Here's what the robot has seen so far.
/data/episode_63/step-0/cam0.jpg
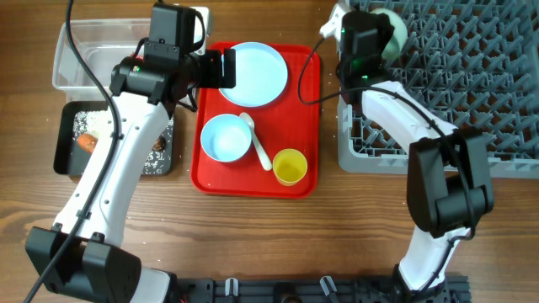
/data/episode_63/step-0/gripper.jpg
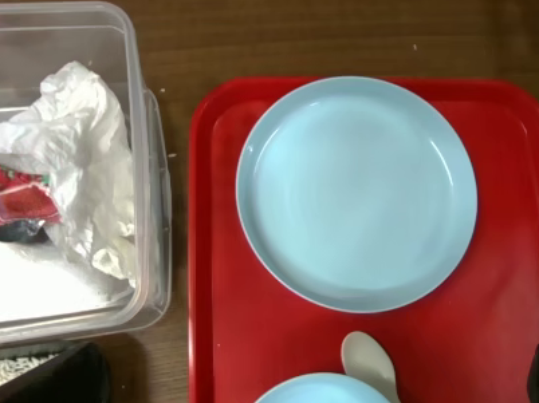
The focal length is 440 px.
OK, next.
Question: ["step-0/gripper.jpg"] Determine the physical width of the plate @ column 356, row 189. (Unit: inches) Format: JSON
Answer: {"answer_in": 7}

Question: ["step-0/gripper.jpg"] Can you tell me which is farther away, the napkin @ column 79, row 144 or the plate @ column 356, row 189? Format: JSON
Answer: {"answer": "plate"}

